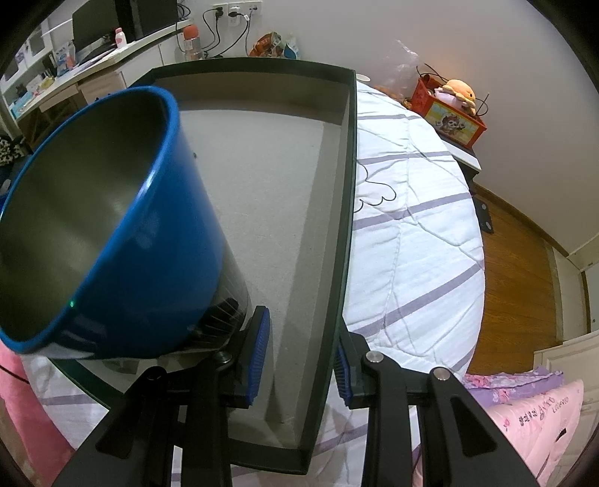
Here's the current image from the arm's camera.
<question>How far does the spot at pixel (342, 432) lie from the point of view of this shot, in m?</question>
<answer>approximately 0.105 meters</answer>
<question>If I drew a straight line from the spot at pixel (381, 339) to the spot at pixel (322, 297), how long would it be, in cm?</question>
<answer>approximately 4.7 centimeters</answer>
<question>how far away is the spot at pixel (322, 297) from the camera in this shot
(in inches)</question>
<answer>approximately 5.4 inches</answer>
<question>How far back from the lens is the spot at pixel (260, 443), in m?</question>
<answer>approximately 0.100 meters</answer>
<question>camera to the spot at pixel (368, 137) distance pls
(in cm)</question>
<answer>approximately 20.6 centimeters</answer>
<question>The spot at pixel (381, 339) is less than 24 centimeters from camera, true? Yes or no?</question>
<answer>yes</answer>
